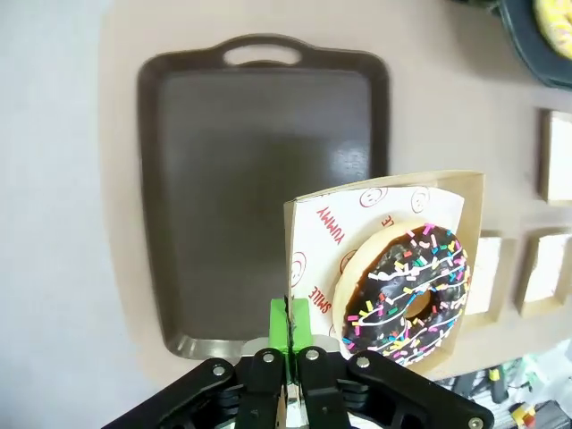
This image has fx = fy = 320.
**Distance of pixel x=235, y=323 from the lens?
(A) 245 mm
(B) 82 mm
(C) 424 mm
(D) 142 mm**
C

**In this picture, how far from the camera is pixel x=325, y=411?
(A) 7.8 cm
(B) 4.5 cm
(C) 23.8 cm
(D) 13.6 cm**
A

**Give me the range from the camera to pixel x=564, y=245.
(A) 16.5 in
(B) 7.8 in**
A

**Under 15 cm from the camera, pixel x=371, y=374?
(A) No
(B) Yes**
B

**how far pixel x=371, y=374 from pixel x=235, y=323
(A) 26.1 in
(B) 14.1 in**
B

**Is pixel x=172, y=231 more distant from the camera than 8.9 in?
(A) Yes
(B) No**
A

